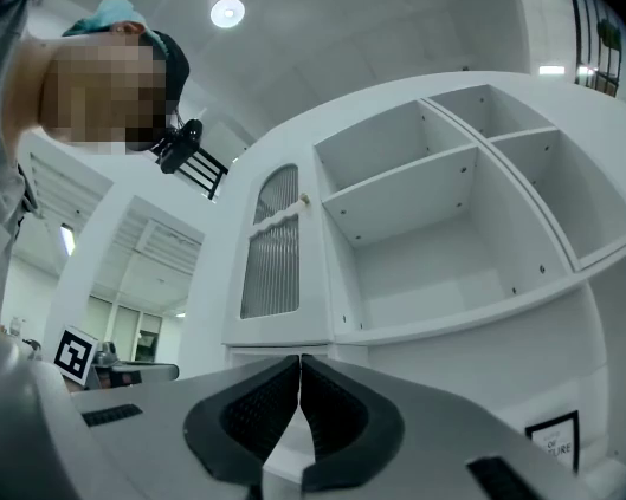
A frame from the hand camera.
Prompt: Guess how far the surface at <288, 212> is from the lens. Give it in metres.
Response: 0.469 meters.

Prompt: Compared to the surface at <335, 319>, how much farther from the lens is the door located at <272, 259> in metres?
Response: 0.137 meters.

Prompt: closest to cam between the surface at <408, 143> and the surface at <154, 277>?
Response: The surface at <408, 143>.

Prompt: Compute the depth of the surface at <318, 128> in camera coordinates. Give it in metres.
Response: 1.262 meters.

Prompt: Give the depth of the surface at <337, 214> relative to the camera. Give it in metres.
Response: 0.464 meters.

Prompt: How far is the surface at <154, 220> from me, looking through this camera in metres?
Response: 1.407 meters.

